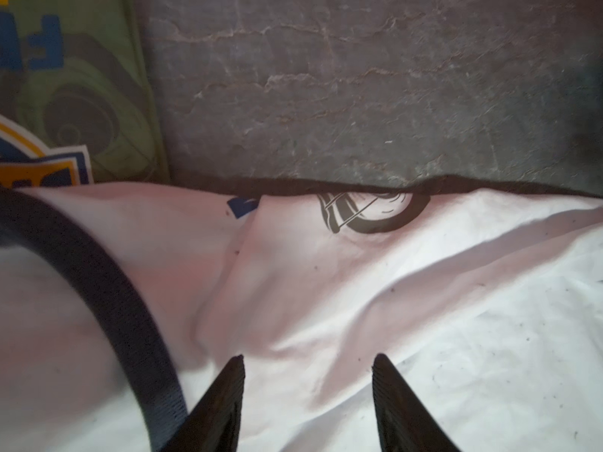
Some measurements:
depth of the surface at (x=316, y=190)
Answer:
0.182 m
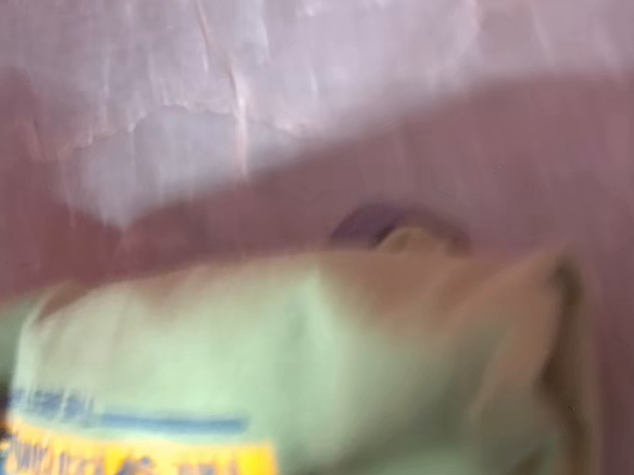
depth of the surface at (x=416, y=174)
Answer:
0.116 m
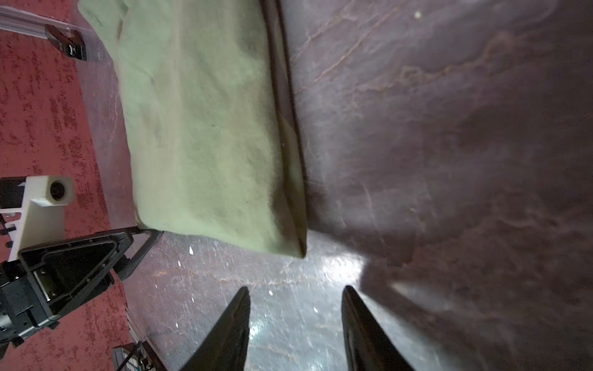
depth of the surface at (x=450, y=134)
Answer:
0.069 m
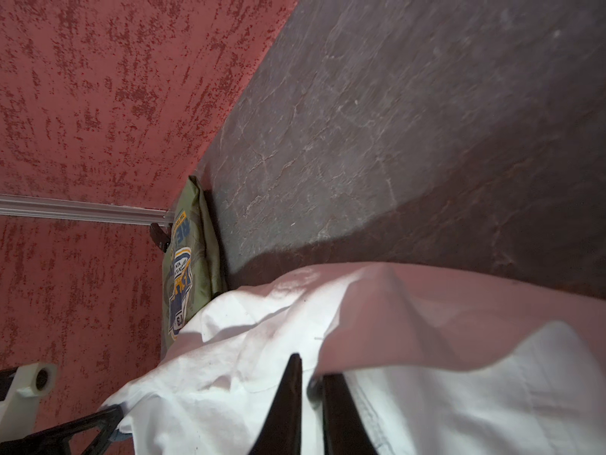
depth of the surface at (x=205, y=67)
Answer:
0.350 m
